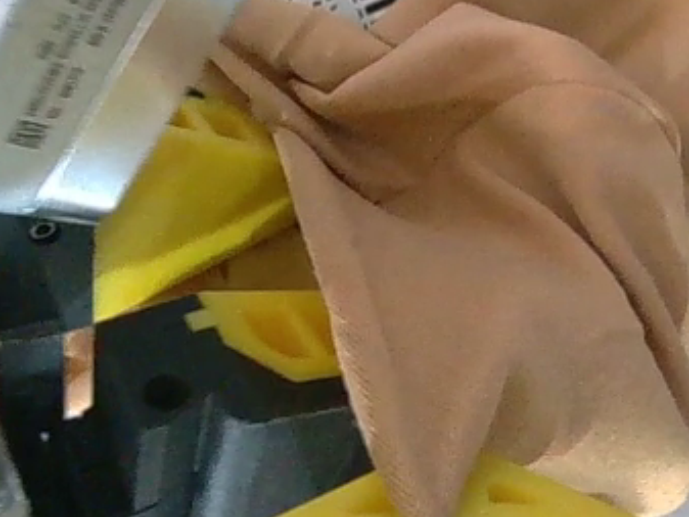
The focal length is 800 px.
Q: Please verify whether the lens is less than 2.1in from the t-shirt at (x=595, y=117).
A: nope
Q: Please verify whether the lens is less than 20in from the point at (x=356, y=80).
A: yep
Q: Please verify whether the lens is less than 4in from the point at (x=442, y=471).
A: yep
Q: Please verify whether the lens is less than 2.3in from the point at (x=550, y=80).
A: nope
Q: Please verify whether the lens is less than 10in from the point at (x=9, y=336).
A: yep
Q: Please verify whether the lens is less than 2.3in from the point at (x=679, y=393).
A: nope
